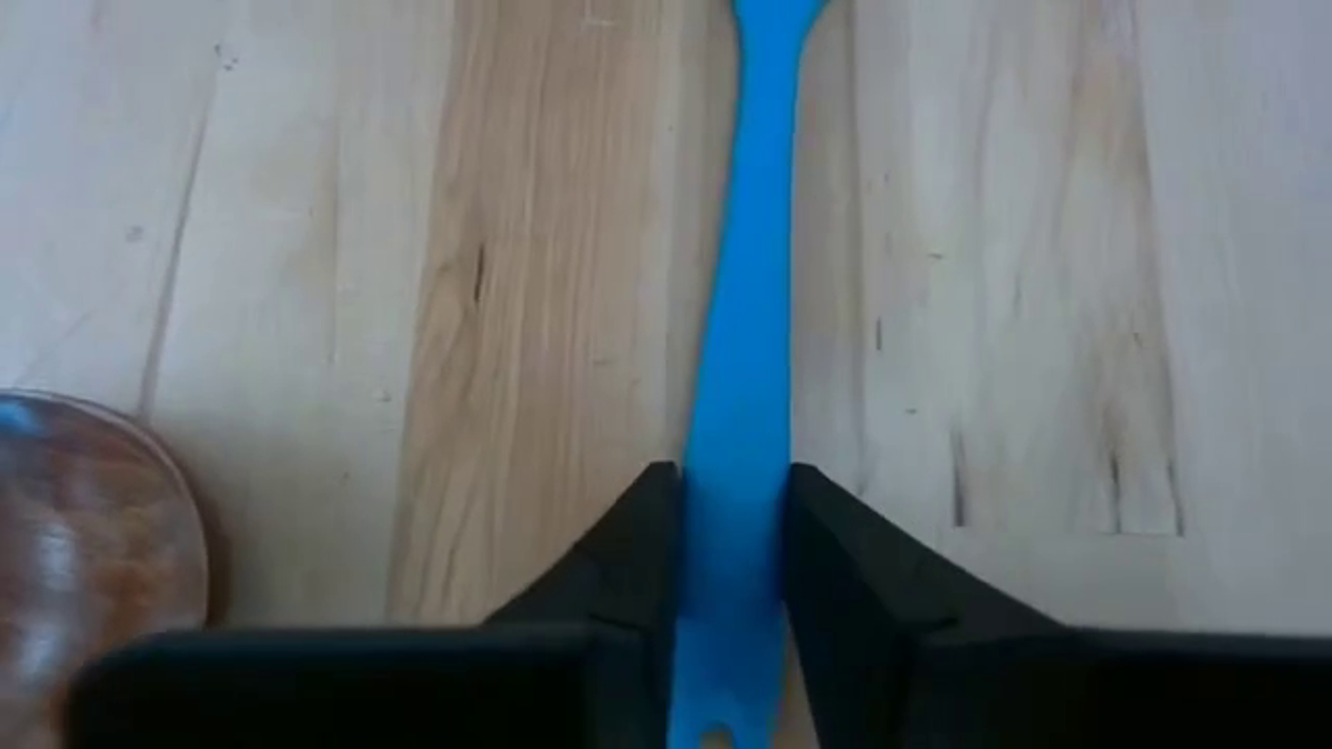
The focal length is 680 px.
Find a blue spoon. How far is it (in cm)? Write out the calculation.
Location: (737, 448)
Edge pixels: (700, 371), (790, 376)
Span in pixels = sqrt((790 - 700)^2 + (376 - 371)^2) = 90 px
Actual span: about 1.5 cm
Depth = focal length * actual span / span in pixels = 680 * 1.5 / 90 = 11.3 cm
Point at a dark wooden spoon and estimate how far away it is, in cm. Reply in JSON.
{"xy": [105, 558], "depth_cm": 9.1}
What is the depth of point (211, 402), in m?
0.11
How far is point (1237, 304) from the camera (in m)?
0.12
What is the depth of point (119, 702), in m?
0.03
